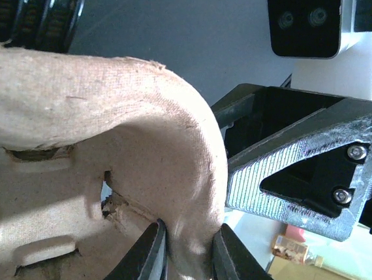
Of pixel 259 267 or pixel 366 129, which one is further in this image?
pixel 366 129

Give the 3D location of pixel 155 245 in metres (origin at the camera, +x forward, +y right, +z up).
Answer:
(0.071, -0.009, -0.030)

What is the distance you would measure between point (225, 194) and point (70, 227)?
0.242 ft

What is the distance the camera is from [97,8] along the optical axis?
0.538 ft

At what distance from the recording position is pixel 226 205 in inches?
3.60

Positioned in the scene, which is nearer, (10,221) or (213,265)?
(213,265)

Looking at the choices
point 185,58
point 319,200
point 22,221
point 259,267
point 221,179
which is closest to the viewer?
point 259,267

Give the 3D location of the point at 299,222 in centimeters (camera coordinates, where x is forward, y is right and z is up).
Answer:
(10.7, 4.8, -3.5)

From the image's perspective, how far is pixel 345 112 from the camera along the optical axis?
0.11m

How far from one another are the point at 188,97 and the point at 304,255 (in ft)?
2.64

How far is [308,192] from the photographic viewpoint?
5.11 inches

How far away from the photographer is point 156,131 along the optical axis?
0.270ft

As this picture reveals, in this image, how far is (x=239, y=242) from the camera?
72 millimetres

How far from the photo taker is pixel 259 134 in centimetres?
16.3

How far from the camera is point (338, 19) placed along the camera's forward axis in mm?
128

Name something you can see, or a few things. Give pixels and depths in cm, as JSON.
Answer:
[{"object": "carrier", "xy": [173, 158], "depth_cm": 8.6}]

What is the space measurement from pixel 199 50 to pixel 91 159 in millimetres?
187
